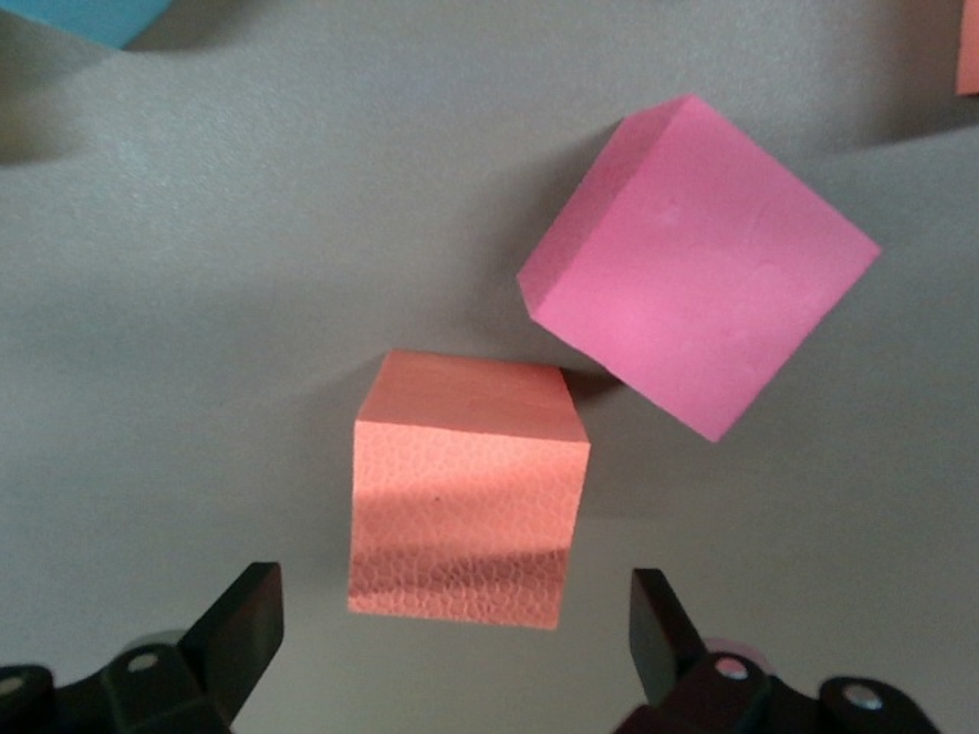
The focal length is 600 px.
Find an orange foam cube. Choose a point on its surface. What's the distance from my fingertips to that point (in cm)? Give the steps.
Where the fingertips would meet: at (457, 597), depth ~ 16.4 cm
Orange foam cube: at (467, 490), depth ~ 15.1 cm
Forward = object depth - fingertip depth = 15.1 - 16.4 = -1.3 cm
Right of the fingertips ~ 0.3 cm
Down from the fingertips ~ -3.3 cm
Straight-line distance = sqrt(forward**2 + right**2 + down**2) = sqrt((-1.3)**2 + 0.3**2 + (-3.3)**2) = 3.6 cm
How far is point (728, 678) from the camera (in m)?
0.102
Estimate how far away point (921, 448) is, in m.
0.217
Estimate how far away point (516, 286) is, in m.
0.198
